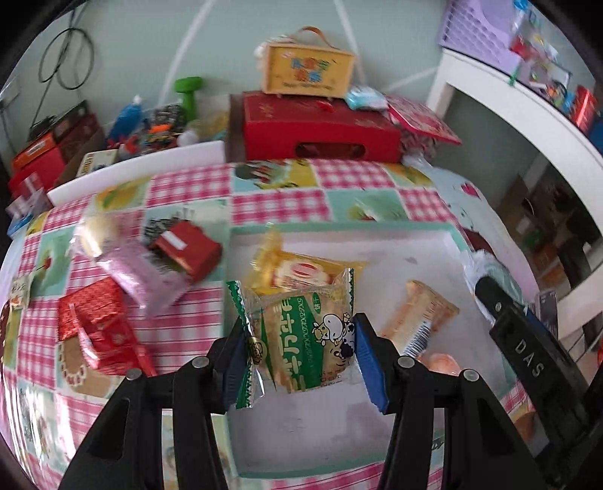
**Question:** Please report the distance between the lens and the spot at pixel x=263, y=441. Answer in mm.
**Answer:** Approximately 144 mm

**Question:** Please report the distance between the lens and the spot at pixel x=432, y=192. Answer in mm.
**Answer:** Approximately 343 mm

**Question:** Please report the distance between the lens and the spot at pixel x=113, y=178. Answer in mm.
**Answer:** Approximately 278 mm

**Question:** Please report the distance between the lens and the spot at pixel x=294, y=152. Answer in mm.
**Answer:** Approximately 398 mm

